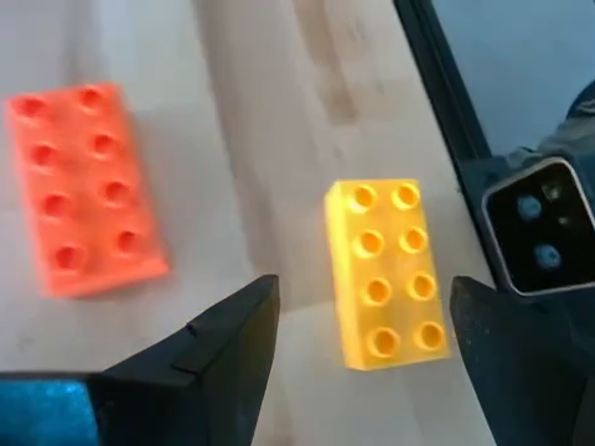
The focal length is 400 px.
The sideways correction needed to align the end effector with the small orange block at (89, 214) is 8.3 cm left.
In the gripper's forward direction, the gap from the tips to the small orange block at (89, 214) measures 1.5 cm.
